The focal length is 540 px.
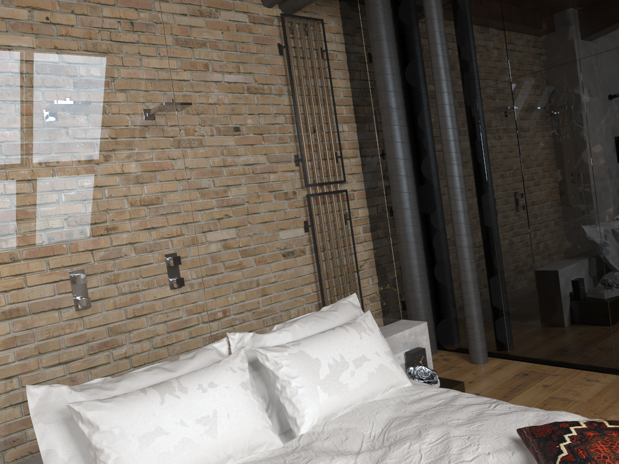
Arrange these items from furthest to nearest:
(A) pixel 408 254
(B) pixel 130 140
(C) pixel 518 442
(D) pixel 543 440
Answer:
1. (A) pixel 408 254
2. (B) pixel 130 140
3. (C) pixel 518 442
4. (D) pixel 543 440

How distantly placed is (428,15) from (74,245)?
2.91 metres

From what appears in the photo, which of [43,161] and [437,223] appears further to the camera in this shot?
[437,223]

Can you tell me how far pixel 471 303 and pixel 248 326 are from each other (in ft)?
6.15

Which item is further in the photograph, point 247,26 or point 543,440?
point 247,26

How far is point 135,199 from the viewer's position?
2482mm

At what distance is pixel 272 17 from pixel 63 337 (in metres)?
2.01

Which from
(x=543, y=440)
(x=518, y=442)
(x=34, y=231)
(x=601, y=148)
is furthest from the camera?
(x=601, y=148)

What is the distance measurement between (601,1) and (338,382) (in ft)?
8.99

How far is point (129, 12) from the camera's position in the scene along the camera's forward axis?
2.51 m

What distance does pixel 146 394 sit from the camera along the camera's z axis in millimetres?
1957

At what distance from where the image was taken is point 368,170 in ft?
11.4

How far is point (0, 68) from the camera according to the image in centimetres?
216

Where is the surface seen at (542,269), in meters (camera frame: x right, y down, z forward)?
(1.62, 0.26, 3.72)

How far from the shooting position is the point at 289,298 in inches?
118

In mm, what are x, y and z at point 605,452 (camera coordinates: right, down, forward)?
(833, 620, 1508)

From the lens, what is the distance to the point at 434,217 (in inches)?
172

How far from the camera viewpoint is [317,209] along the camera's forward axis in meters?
3.17

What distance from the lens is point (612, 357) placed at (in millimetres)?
3450

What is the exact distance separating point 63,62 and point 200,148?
72cm

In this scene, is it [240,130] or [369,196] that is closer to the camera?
[240,130]

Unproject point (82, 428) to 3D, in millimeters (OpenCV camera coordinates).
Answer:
(-777, 672, 1836)

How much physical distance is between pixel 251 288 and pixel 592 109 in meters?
2.37
